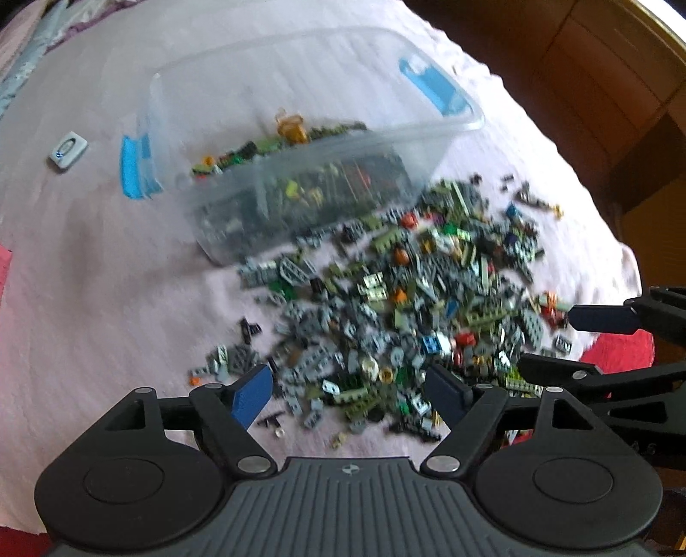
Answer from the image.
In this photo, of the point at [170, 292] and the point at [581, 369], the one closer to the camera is the point at [581, 369].
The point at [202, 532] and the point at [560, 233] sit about 48.4 cm from each other.
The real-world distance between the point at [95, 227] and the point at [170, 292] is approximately 15.8 cm.
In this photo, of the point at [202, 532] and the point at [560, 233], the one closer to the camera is the point at [202, 532].
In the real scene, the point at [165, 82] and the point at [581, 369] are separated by 39.4 cm, point to point.
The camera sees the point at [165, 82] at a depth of 22.3 cm.
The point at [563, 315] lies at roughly 33.1 cm from the camera.
